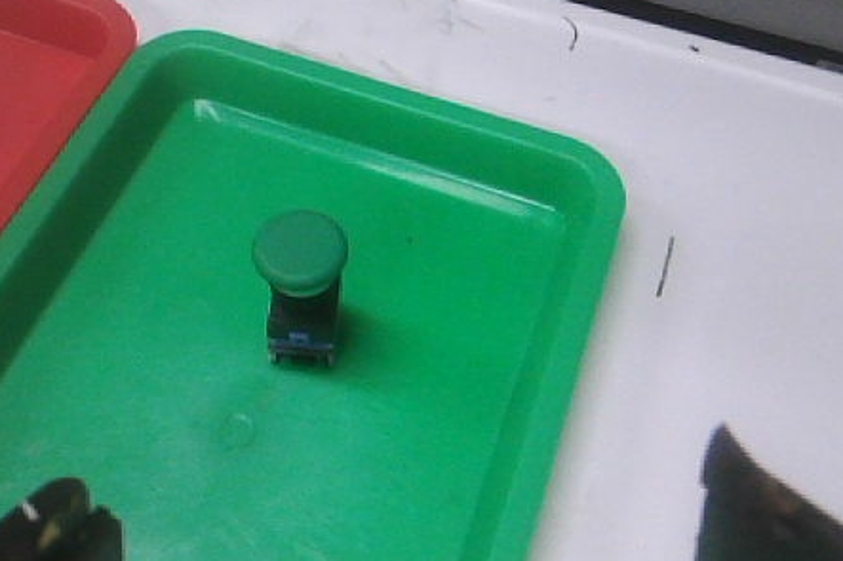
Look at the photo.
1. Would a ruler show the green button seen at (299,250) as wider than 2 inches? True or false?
False.
